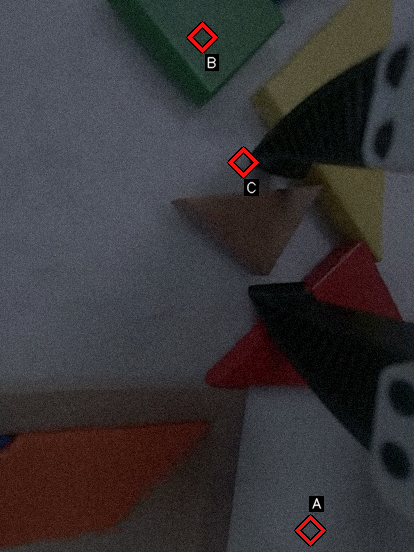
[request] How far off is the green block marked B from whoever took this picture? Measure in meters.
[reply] roughly 0.100 m
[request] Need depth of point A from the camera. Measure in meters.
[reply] roughly 0.145 m
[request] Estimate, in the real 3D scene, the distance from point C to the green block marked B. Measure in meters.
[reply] roughly 0.035 m
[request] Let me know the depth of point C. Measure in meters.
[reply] roughly 0.121 m
